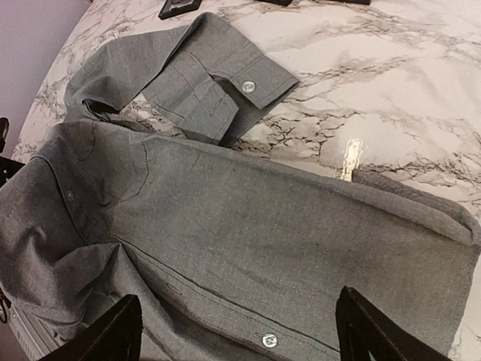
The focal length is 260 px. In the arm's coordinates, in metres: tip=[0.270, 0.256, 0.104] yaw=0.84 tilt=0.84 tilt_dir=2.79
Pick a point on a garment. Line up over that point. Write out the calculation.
Garment: at (237, 248)
Going straight down, the gripper lands at: (285, 285)
Error right in the picture ≈ -0.036 m
Error up in the picture ≈ 0.030 m
Picture right, in the arm's axes = (cos(yaw), sin(yaw)) = (cos(0.84), sin(0.84)) = (0.667, 0.745)
Picture up, in the arm's axes = (-sin(yaw), cos(yaw)) = (-0.745, 0.667)
Move = error right × picture right + error up × picture up = -0.036 × (0.667, 0.745) + 0.030 × (-0.745, 0.667) = (-0.046, -0.007) m
New position = tip + move = (0.270, 0.256) + (-0.046, -0.007) = (0.224, 0.249) m
Length of the move = √((-0.046)² + (-0.007)²) = 0.047 m
Lined up to begin with (within 0.02 m)? 0.047 ≥ 0.02, so no
